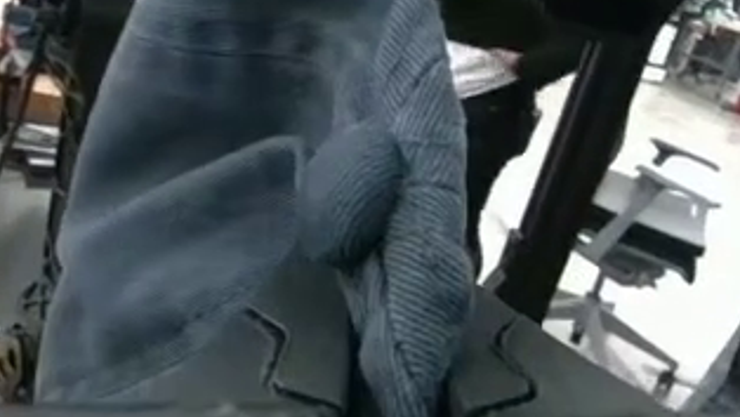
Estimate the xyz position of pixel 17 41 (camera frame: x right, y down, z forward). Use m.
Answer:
(-0.748, -0.353, 1.523)

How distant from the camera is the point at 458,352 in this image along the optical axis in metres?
0.070

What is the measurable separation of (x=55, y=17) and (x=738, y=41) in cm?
483.8

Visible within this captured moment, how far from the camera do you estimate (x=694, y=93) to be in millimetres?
4787

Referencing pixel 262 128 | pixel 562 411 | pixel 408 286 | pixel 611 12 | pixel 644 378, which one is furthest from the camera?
pixel 644 378

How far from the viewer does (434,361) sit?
0.232 feet

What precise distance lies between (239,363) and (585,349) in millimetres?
3151

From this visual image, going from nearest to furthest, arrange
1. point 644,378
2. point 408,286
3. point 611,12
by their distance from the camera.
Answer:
point 408,286 < point 611,12 < point 644,378

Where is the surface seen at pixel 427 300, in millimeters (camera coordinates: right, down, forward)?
(5, 9, 78)

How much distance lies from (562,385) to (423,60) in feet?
0.159

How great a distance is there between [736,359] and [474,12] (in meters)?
0.628

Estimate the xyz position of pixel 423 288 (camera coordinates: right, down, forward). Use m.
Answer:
(0.005, 0.008, 0.080)

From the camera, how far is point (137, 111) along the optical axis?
4.80 inches

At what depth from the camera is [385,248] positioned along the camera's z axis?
0.282 feet

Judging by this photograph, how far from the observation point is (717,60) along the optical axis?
15.372 ft

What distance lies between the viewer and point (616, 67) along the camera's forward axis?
0.560m

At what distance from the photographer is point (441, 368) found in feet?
0.228

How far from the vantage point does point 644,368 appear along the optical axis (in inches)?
119.54

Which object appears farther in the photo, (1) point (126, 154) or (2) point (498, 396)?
(1) point (126, 154)

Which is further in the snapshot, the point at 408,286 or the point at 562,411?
the point at 408,286

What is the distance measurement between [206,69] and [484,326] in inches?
2.61

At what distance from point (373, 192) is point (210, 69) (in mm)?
45
